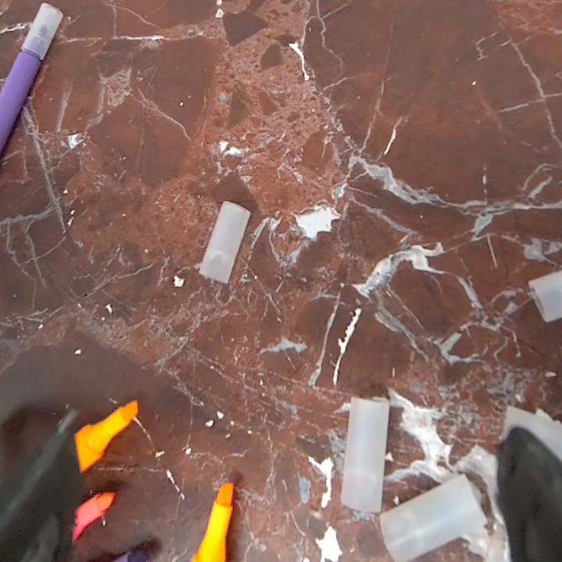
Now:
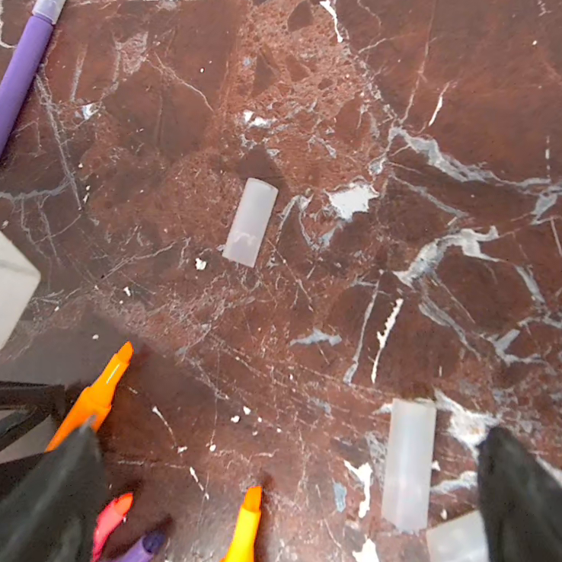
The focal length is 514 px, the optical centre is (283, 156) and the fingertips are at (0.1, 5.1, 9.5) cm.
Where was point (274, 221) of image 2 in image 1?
[247, 241]
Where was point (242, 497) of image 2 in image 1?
[215, 494]
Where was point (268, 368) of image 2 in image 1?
[240, 376]
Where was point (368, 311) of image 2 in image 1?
[331, 320]
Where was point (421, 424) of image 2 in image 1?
[376, 420]
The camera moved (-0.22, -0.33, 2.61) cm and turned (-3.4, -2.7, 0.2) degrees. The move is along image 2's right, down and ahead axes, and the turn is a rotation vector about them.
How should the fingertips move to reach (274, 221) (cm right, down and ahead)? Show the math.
Same point in image 1: (247, 241)
Lens distortion: small, but non-square pixels can throw off triangulation
Depth by eye ~ 23.8 cm
Right of the camera ~ -0.4 cm
Down from the camera ~ 2.8 cm
Offset = (right, down, depth) - fingertips = (-0.4, 2.8, 23.8) - (0.1, 5.1, 9.5) = (-0.5, -2.3, 14.3) cm
Between the fingers? no
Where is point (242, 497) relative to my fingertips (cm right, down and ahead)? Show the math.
Same point in image 1: (215, 494)
Lens distortion: small
Corrected for the turn = (215, 494) rotated by (3.4, 2.7, -0.2) degrees = (243, 451)
Parallax in y = 451 - 497 = -46 px
Pixels from centre = 451 - 156 = 295 px
Depth = (focal length * move down - pixels from centre * move ahead) / parallax = (514 * (-0.33) - 295 * 2.61) / (-46) = (-169.62 - 769.95) / (-46) = -939.57 / (-46) = 20.4 cm
Right of the camera ~ -1.6 cm
Down from the camera ~ 12.6 cm
Offset = (right, down, depth) - fingertips = (-1.6, 12.6, 20.4) - (0.1, 5.1, 9.5) = (-1.7, 7.5, 10.9) cm
Between the fingers? no
